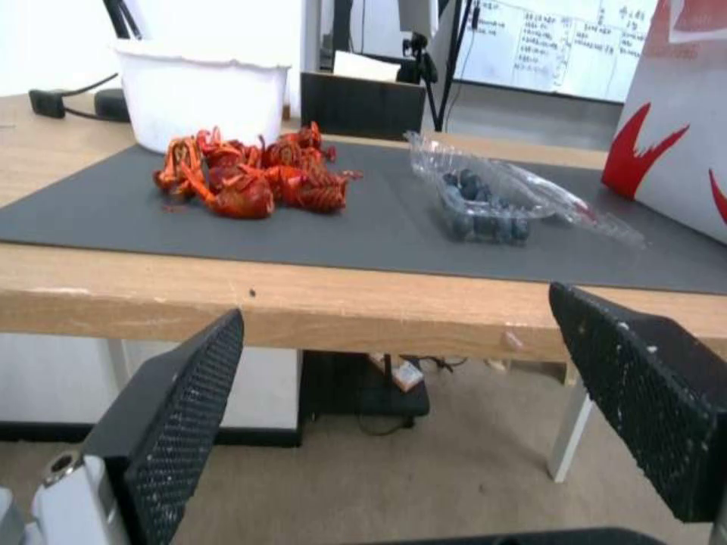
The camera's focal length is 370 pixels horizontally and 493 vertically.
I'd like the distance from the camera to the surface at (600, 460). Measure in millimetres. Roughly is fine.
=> 1217
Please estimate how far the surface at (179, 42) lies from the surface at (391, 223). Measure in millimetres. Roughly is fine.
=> 662
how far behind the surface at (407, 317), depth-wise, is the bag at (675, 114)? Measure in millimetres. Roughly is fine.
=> 210
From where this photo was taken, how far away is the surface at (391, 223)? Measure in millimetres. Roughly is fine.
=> 349
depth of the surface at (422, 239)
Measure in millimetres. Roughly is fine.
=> 326
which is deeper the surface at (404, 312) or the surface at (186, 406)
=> surface at (404, 312)
